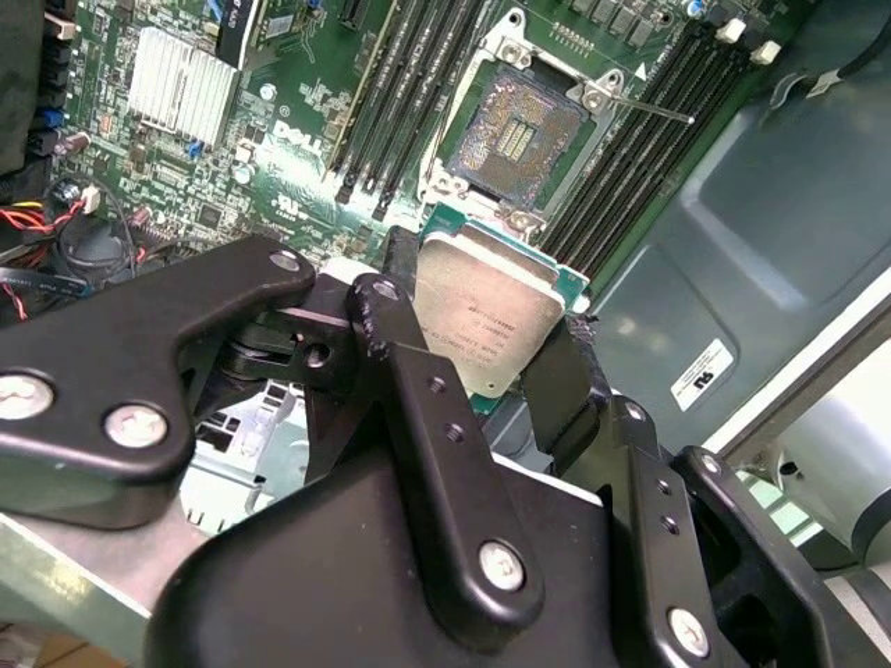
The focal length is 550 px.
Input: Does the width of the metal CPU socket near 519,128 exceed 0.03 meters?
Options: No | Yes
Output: Yes
